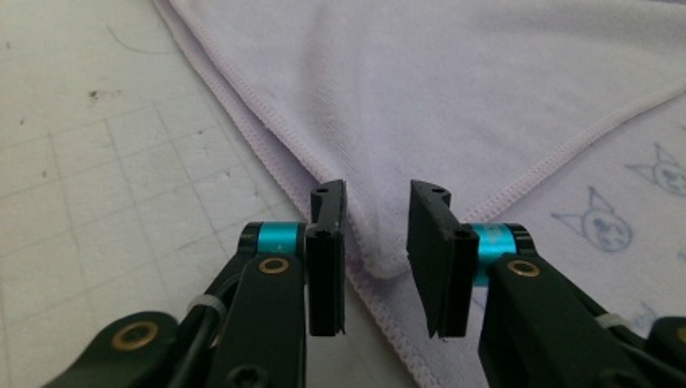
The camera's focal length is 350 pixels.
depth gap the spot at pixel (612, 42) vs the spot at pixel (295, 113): 6.0 cm.
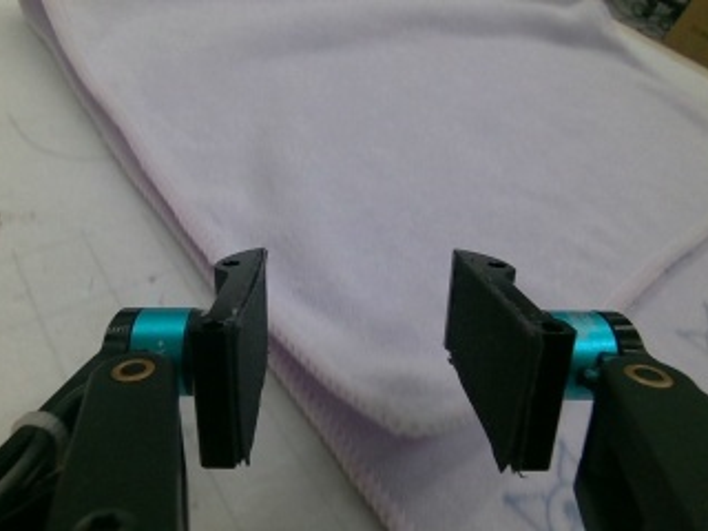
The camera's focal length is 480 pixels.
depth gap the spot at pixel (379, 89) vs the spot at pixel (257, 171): 6.9 cm.
